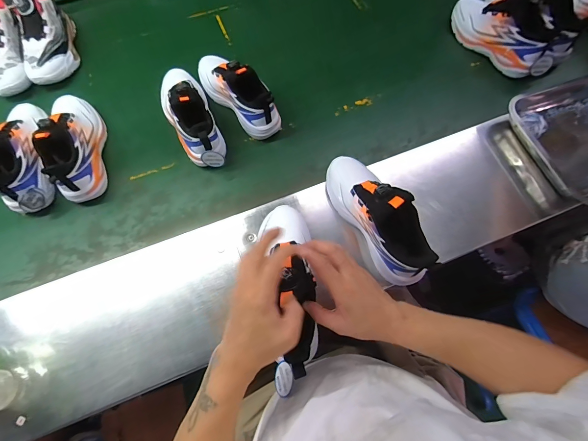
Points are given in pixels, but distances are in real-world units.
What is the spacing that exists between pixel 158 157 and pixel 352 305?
1.758 feet

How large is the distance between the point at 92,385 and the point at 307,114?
667mm

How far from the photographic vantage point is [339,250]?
42.3cm

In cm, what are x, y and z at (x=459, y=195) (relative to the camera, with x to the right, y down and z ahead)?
(32.7, -5.0, 60.3)

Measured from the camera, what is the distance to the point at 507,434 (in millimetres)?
253

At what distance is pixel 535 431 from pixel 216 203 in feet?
1.842

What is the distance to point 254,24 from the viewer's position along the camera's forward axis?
813mm

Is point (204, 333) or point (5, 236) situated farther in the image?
point (5, 236)

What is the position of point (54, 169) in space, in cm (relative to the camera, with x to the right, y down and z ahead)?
(-43.2, -9.2, 54.9)

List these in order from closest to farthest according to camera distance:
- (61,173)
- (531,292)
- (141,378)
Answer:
(141,378)
(61,173)
(531,292)

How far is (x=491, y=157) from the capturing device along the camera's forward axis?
2.206 ft

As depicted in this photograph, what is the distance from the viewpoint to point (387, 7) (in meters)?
0.916

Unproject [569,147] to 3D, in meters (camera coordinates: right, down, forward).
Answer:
(0.572, -0.151, 0.633)

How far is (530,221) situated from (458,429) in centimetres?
52.9

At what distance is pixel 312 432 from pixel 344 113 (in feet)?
2.013

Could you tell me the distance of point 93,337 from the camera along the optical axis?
516 mm

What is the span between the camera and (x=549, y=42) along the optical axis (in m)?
0.671

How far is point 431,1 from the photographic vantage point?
906mm

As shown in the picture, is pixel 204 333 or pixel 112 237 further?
pixel 112 237

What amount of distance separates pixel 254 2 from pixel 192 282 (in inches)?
30.86

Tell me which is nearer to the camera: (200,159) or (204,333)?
(204,333)

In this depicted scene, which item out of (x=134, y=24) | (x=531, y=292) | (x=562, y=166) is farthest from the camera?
(x=134, y=24)

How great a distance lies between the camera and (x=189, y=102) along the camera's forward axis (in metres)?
0.581
